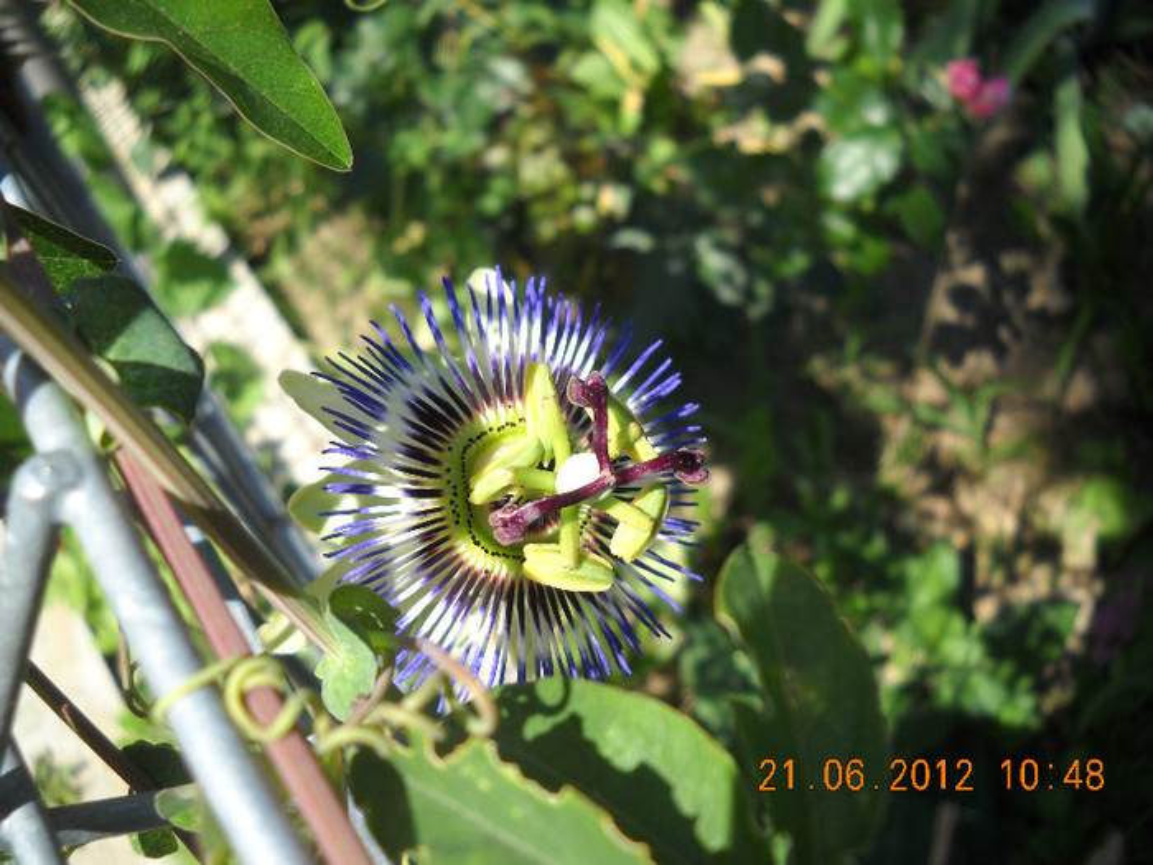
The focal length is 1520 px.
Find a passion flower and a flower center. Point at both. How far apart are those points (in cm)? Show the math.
Passion flower: at (511, 480), depth ≈ 25.9 cm
Flower center: at (577, 481), depth ≈ 25.5 cm
Difference across the image ≈ 1.1 cm
Depth difference = 25.9 - 25.5 = 0.4 cm
Total distance = sqrt(difference across the image^2 + depth difference^2) = sqrt(1.1^2 + 0.4^2) = 1.2 cm
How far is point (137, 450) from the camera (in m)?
0.17
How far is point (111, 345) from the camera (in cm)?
18.1
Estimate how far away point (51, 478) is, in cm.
16.2
